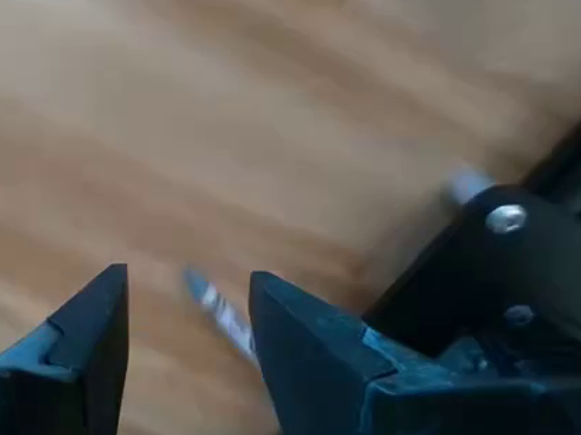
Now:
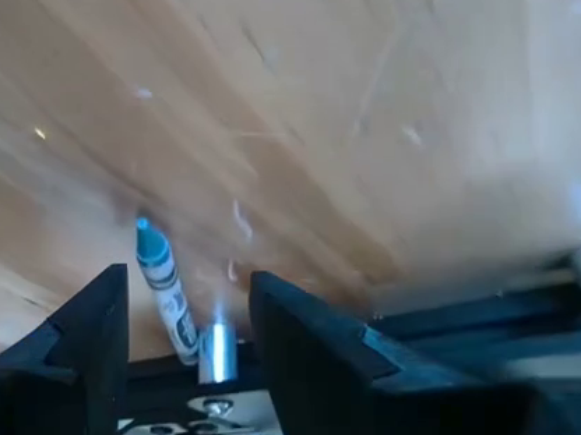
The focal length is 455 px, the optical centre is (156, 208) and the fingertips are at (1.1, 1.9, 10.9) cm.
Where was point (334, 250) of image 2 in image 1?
[336, 262]
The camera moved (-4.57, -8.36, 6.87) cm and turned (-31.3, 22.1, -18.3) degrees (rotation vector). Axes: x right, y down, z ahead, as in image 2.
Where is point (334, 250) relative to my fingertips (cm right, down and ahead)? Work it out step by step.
Match in image 1: (336, 262)
Lens distortion: small
Corrected for the turn = (336, 262) rotated by (31.3, -22.1, 18.3) degrees = (171, 35)
Disparity in y = 35 - 250 = -215 px
Pixels from centre = 35 - 208 = -173 px
Depth = (focal length * move down - pixels from centre * move ahead) / disparity = (455 * (-8.36) - (-173) * 6.87) / (-215) = (-3803.8 - (-1188.51)) / (-215) = -2615.29 / (-215) = 12.2 cm
Right of the camera = (x - centre x) * depth / focal length = (334 - 156) * 12.2 / 455 = 4.8 cm
Down from the camera = (y - centre y) * depth / focal length = (250 - 208) * 12.2 / 455 = 1.1 cm
Offset = (right, down, depth) - fingertips = (4.8, 1.1, 12.2) - (1.1, 1.9, 10.9) = (3.7, -0.8, 1.3) cm
Would the fingertips close on that exact spot? maybe
